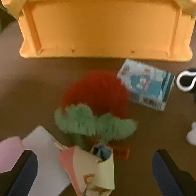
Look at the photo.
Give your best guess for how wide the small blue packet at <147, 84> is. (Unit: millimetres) 71 mm or so.
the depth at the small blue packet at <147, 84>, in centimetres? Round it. 24 cm from the camera.
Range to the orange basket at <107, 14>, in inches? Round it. Somewhere near 10 in.
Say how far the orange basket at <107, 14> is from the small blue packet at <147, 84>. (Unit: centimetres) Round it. Roughly 11 cm in a straight line.
